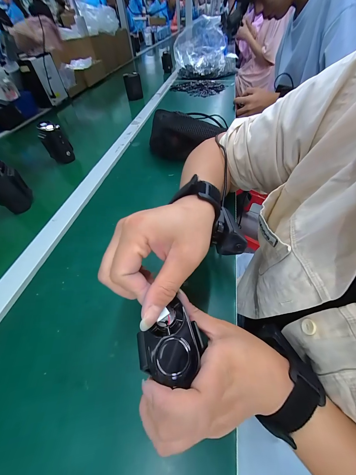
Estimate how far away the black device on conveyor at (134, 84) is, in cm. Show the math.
Edges: (130, 72), (136, 100)
Real size ≈ 11.7 cm
Size in the image = √((136 − 130)² + (100 − 72)²) = 29 px
Focal length ≈ 190 px
Distance = focal length × real size / size in the image = 190 × 11.7 / 29 = 76.7 cm
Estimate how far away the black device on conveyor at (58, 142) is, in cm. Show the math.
Edges: (42, 121), (69, 163)
Real size ≈ 12.4 cm
Size in the image = √((69 − 42)² + (163 − 121)²) = 50 px
Distance = focal length × real size / size in the image = 190 × 12.4 / 50 = 47.1 cm
